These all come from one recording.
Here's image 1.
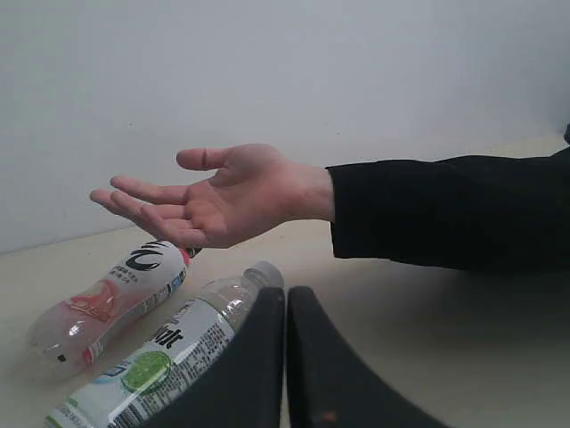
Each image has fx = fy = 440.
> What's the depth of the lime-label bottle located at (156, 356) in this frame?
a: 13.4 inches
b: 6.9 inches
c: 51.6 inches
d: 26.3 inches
a
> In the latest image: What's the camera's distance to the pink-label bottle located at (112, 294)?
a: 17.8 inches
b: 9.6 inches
a
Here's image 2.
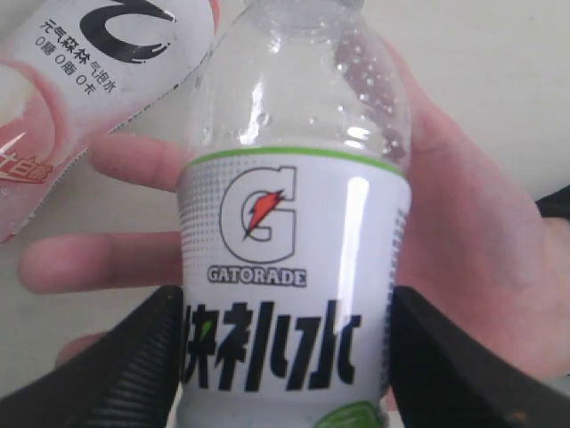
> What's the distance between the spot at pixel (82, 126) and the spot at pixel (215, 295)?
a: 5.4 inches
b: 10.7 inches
a
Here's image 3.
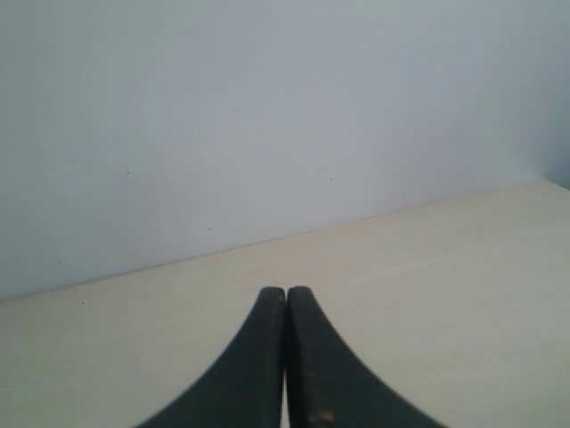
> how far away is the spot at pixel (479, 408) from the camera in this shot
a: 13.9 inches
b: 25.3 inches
a
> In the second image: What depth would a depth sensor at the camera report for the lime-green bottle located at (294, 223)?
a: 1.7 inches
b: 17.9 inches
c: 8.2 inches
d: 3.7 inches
d
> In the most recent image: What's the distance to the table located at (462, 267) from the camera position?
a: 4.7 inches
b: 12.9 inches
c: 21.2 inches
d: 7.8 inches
c
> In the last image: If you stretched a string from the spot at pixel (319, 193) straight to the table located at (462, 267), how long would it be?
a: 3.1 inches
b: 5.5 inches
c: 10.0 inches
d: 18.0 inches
c
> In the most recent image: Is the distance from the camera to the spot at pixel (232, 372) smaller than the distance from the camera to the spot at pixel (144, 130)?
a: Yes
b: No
a
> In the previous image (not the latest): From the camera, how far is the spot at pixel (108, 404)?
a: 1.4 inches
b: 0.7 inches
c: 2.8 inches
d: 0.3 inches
c
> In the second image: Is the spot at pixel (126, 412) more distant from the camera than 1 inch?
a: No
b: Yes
b
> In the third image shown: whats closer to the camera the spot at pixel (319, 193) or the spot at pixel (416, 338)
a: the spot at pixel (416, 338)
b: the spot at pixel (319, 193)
a
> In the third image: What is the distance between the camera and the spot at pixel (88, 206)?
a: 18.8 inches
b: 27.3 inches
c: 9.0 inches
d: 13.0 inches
b
